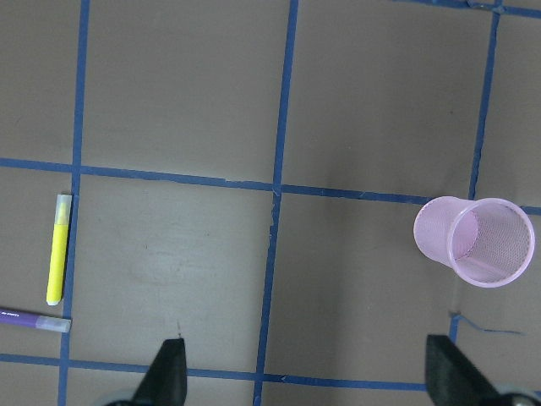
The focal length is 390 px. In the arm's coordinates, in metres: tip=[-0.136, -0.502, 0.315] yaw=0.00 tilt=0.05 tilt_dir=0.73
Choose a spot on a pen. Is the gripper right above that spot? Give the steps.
Pen: pixel (55, 283)
Where the gripper would land: (273, 232)
Gap right in the image ~ -0.260 m
Gap up in the image ~ -0.056 m
Image right, in the arm's axes = (cos(yaw), sin(yaw)) = (cos(0.00), sin(0.00)) = (1.000, 0.000)
Image up, in the arm's axes = (-sin(yaw), cos(yaw)) = (0.000, 1.000)
Move = gap right * image right + gap up * image up = -0.260 * (1.000, 0.000) + (-0.056) * (0.000, 1.000) = (-0.260, -0.056) m
Target = tip + move = (-0.136, -0.502) + (-0.260, -0.056) = (-0.396, -0.558) m
Length of the move = sqrt((-0.260)**2 + (-0.056)**2) = 0.266 m
Lined up (within 0.02 m)? 0.266 >= 0.02, so no
